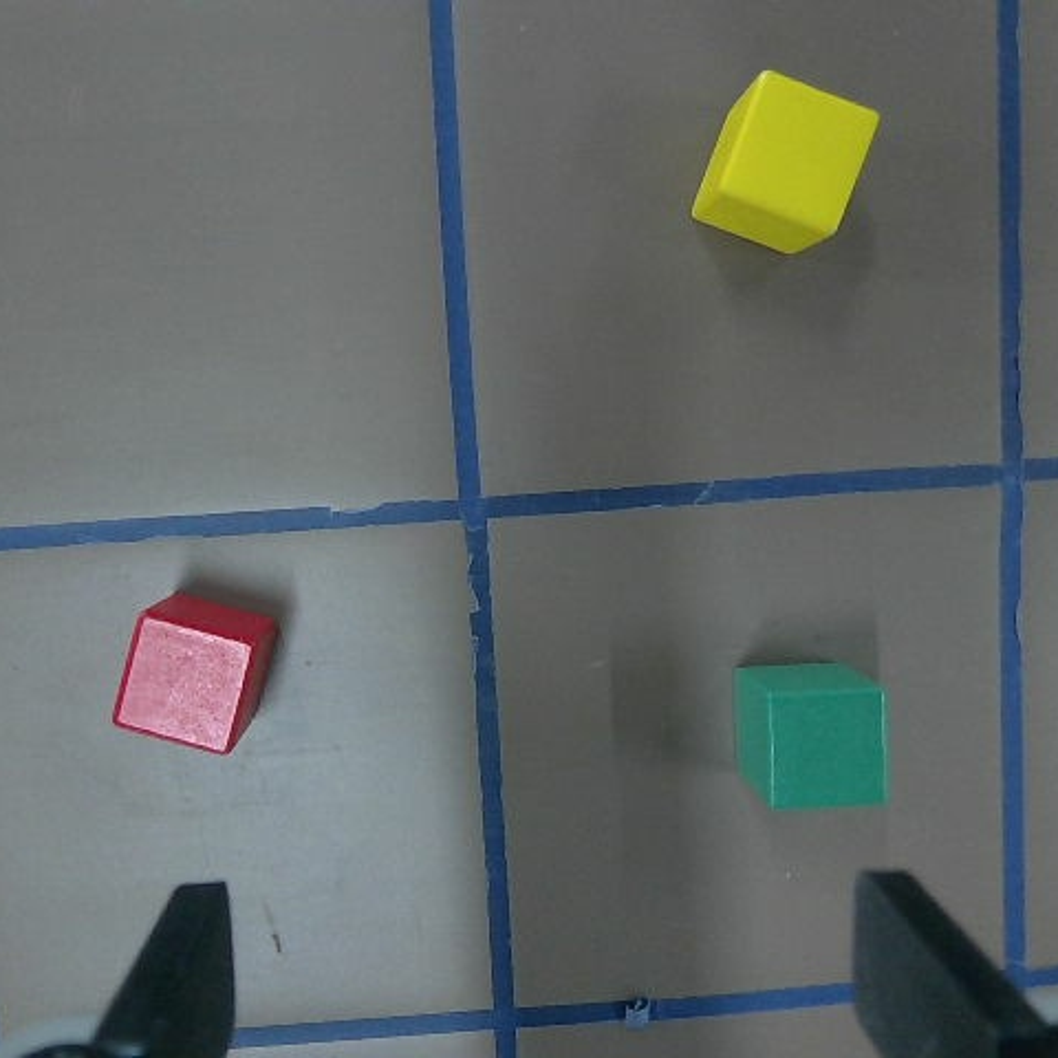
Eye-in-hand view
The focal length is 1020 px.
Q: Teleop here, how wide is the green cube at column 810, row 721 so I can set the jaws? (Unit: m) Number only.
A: 0.061
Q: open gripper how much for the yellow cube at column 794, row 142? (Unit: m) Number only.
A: 0.055
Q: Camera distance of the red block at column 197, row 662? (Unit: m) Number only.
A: 0.409
